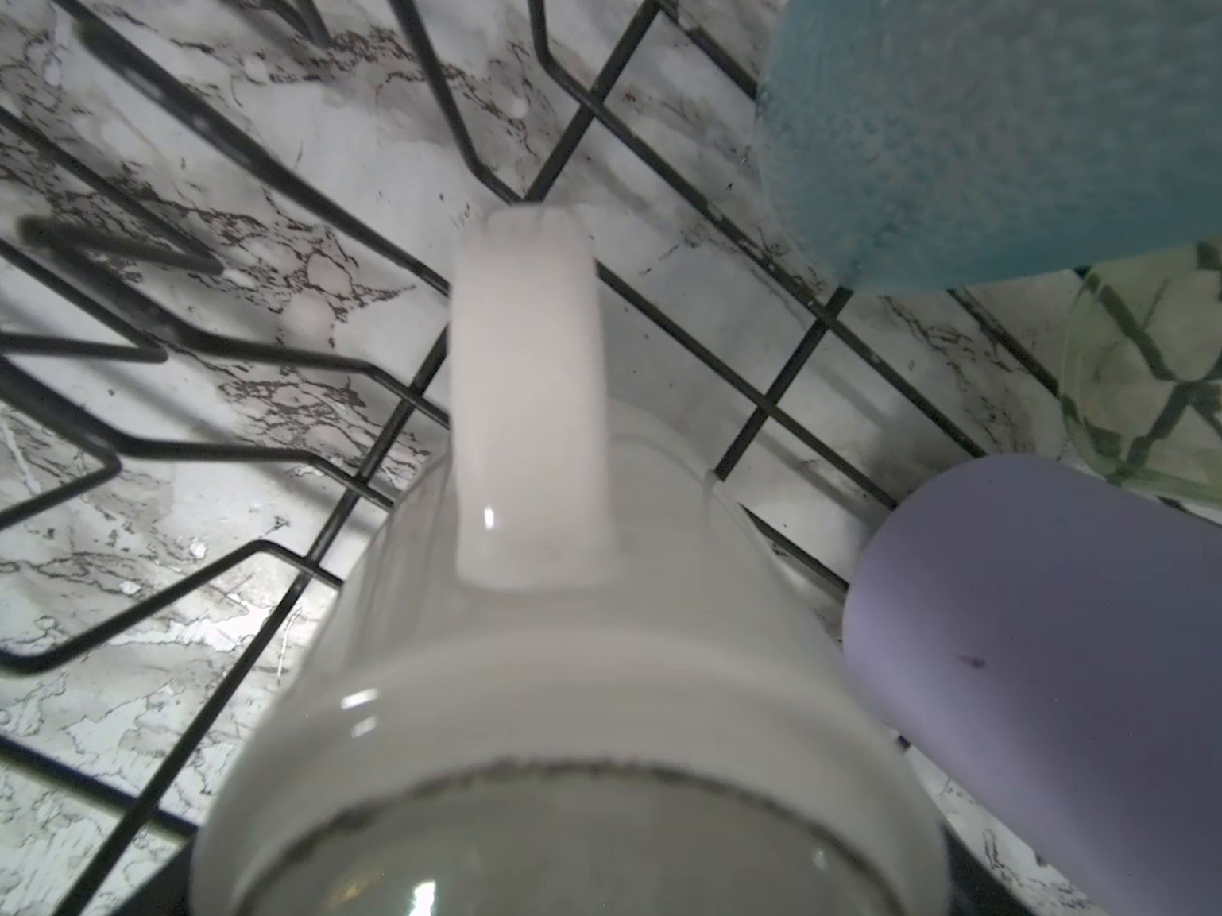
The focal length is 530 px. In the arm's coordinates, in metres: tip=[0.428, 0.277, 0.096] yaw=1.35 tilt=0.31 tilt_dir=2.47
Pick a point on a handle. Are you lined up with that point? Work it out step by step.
Handle: at (527, 339)
Going straight down, the gripper lands at: (539, 582)
Offset right in the picture ~ -0.008 m
Offset up in the picture ~ 0.069 m
Picture right, in the arm's axes = (cos(yaw), sin(yaw)) = (cos(1.35), sin(1.35)) = (0.219, 0.976)
Picture up, in the arm's axes = (-sin(yaw), cos(yaw)) = (-0.976, 0.219)
Move = offset right * picture right + offset up * picture up = -0.008 * (0.219, 0.976) + 0.069 * (-0.976, 0.219) = (-0.069, 0.007) m
Goal = tip + move = (0.428, 0.277) + (-0.069, 0.007) = (0.359, 0.284) m
Length of the move = sqrt((-0.069)**2 + 0.007**2) = 0.069 m
Lined up (within 0.02 m)? 0.069 >= 0.02, so no
